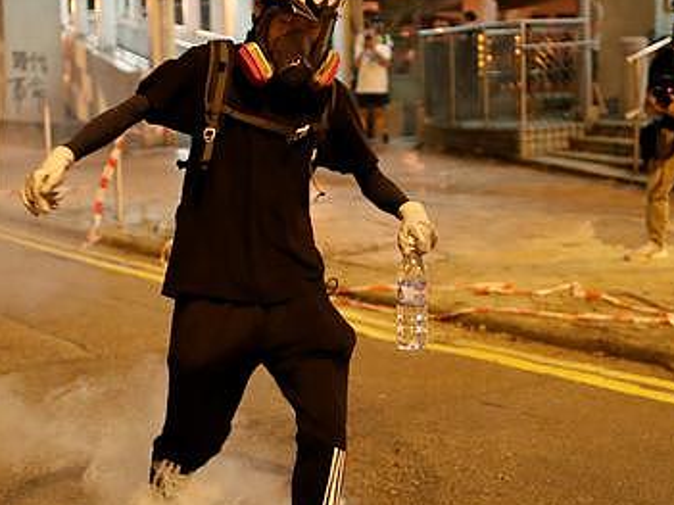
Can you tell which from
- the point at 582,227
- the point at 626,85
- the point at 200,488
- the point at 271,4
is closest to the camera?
the point at 271,4

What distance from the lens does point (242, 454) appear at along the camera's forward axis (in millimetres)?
5776

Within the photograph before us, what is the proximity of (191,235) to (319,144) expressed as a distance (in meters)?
0.45

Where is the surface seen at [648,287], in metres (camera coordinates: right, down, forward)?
(1.99, 0.22, 9.25)

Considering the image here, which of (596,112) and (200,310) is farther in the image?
(596,112)

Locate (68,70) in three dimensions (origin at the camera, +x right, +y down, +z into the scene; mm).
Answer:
(-5774, -3920, 30482)

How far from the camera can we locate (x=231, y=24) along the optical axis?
2537cm

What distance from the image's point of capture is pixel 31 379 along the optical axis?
717cm

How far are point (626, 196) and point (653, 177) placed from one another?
4.22 m

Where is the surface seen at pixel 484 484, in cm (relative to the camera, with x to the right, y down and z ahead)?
(55, 87, 536)

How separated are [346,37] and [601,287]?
53.4 ft

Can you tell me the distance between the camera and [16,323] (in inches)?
343

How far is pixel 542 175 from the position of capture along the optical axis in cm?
1653

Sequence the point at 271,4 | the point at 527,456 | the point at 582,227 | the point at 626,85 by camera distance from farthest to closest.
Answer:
the point at 626,85 → the point at 582,227 → the point at 527,456 → the point at 271,4

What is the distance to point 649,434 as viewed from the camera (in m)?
6.07

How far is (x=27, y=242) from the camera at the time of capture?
43.1 ft

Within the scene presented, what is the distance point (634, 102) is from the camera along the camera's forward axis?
52.0ft

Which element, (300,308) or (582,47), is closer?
(300,308)

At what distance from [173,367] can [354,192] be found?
39.4 feet

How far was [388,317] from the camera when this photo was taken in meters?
8.89

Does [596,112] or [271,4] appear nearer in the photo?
[271,4]

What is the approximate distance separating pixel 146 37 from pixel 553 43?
32.3ft

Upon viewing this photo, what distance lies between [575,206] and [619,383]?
6865mm
